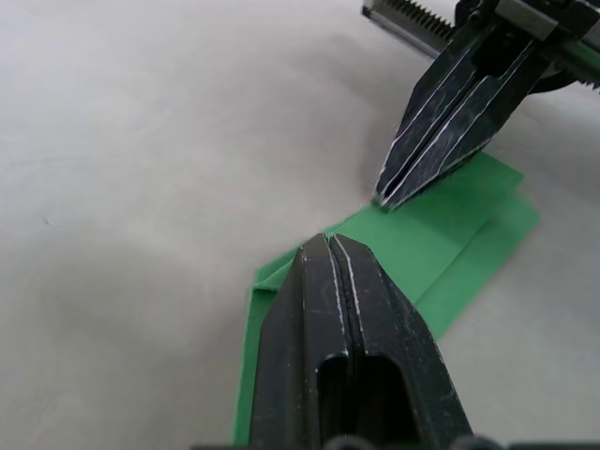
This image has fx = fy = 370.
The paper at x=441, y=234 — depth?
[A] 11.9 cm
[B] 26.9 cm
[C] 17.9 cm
[A]
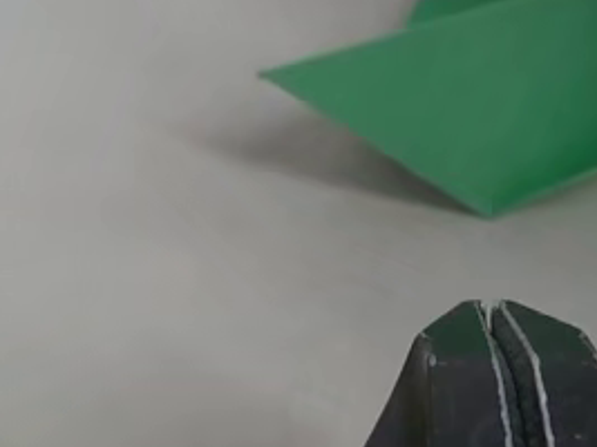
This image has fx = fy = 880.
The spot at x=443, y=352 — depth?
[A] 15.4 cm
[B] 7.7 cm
[B]
